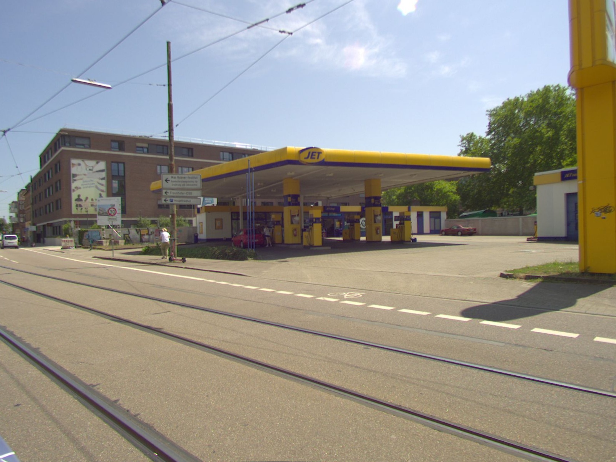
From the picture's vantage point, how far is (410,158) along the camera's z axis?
23120mm

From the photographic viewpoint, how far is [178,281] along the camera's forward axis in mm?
11412

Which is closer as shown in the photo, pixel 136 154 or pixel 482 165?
pixel 482 165

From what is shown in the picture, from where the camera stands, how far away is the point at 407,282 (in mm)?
10277

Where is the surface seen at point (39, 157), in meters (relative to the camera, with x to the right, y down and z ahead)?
(-53.93, -14.38, 73.42)

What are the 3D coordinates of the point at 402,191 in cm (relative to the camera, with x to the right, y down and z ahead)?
(1301, -532, 5411)

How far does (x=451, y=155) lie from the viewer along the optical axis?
24.7m

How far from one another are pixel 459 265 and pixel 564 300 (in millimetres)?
6333

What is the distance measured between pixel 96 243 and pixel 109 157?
79.2 ft

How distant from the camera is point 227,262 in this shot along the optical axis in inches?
683

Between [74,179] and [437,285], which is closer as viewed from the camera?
[437,285]

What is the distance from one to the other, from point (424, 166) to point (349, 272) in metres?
13.3

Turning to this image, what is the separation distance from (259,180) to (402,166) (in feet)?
33.3

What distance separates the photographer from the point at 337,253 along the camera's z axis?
788 inches

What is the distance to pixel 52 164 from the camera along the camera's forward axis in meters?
62.1

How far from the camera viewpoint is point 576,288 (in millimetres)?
8695

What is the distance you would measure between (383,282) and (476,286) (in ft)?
7.37

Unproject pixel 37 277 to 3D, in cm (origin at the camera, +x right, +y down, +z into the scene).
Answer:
(-966, 163, 1305)

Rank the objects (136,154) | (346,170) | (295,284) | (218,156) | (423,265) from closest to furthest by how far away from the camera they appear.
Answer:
(295,284), (423,265), (346,170), (136,154), (218,156)

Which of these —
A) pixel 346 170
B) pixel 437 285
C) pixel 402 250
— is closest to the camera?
pixel 437 285

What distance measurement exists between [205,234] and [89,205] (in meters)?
32.2

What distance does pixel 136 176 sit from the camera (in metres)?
62.4

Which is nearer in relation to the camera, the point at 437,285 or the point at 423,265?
the point at 437,285
